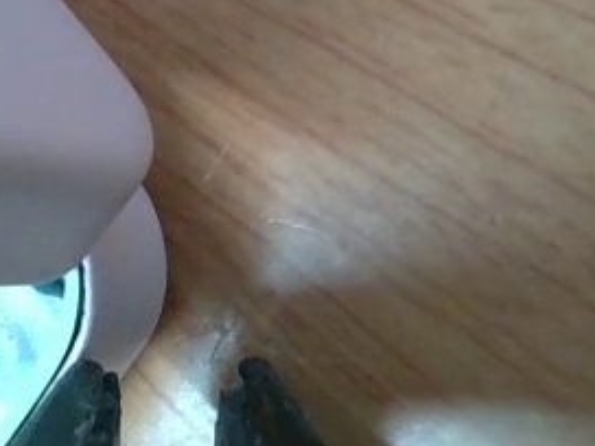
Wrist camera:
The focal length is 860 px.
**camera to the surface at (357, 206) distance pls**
The depth is 91 mm.

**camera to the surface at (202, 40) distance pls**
The depth is 99 mm.

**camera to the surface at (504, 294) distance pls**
The depth is 85 mm.

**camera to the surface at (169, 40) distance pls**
The depth is 101 mm.

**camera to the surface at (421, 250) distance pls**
The depth is 88 mm.

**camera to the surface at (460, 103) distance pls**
The depth is 84 mm.

